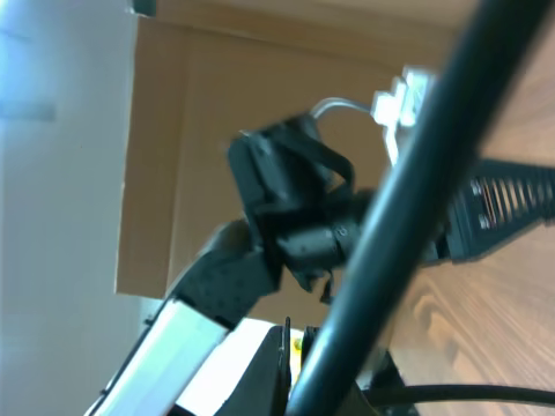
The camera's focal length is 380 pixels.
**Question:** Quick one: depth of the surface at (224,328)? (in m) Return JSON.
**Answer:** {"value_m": 0.297}

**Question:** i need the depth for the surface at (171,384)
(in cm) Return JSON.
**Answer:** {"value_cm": 32.1}

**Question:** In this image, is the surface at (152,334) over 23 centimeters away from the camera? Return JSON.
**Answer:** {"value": true}

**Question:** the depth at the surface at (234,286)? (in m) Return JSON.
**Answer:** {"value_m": 0.284}

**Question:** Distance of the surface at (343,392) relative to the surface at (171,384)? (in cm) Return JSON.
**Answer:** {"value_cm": 30.5}

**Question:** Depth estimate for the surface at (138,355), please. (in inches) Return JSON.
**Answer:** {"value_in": 12.7}

